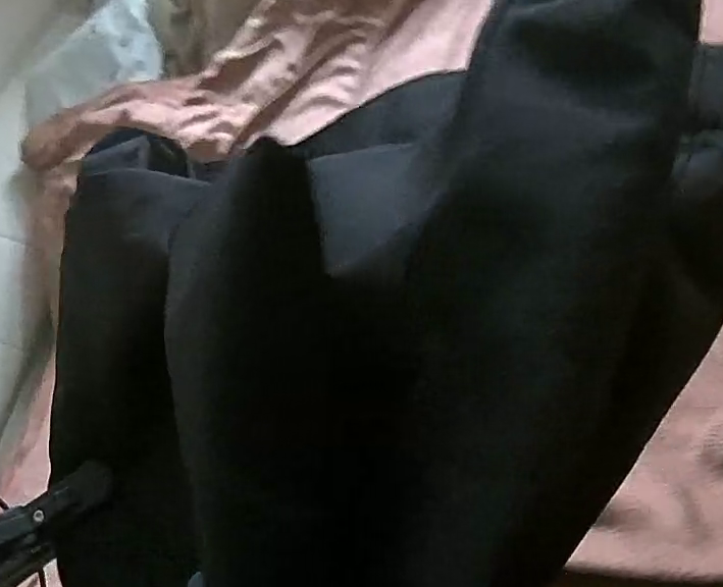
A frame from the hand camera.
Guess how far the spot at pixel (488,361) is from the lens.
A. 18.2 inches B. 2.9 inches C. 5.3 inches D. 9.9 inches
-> B. 2.9 inches
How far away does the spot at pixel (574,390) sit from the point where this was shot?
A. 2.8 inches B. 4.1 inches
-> A. 2.8 inches
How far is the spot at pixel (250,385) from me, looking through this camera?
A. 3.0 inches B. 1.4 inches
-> A. 3.0 inches
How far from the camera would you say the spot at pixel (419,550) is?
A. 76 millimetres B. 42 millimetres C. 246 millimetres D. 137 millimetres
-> A. 76 millimetres
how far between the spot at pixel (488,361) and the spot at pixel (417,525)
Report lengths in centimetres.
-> 2.3 centimetres
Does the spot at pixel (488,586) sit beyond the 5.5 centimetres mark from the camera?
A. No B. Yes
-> B. Yes
